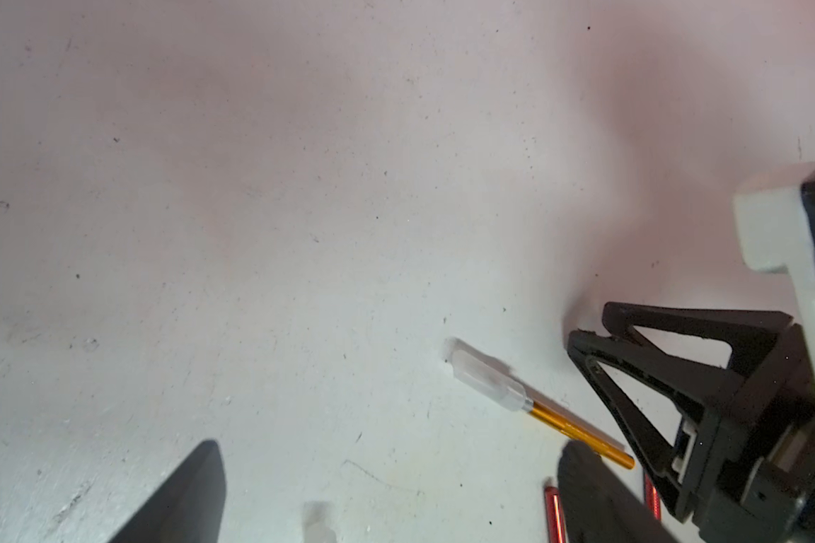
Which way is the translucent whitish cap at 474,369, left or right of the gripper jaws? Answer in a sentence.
In the photo, the translucent whitish cap at 474,369 is found to the right of the gripper.
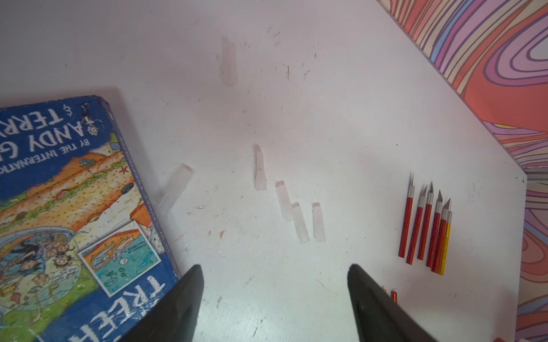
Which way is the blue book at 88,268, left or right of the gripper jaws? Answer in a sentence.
In the photo, the blue book at 88,268 is found to the left of the gripper.
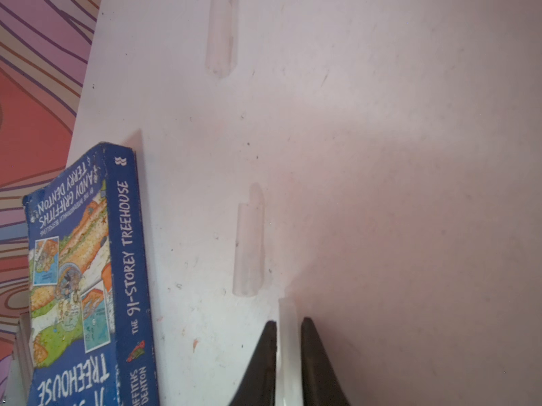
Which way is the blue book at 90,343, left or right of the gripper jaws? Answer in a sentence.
In the photo, the blue book at 90,343 is found to the left of the gripper.
